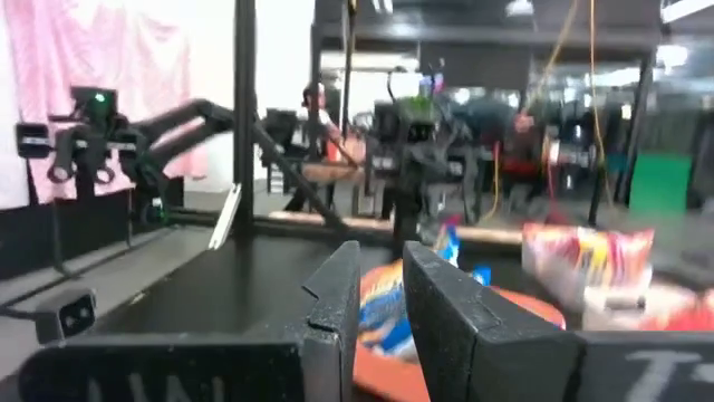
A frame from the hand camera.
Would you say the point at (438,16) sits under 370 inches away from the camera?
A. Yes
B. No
A
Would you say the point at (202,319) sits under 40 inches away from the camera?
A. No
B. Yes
B
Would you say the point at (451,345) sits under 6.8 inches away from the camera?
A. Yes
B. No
A
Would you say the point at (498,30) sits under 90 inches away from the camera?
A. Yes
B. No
B
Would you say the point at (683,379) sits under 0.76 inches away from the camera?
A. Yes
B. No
B
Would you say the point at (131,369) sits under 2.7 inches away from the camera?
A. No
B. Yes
B
